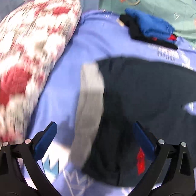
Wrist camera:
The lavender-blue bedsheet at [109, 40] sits 11 inches from the camera.
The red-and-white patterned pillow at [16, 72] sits 5 inches from the camera.
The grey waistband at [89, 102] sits 7 inches from the camera.
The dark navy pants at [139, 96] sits 7 inches from the camera.
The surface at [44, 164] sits 5 inches from the camera.
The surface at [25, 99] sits 6 inches from the camera.
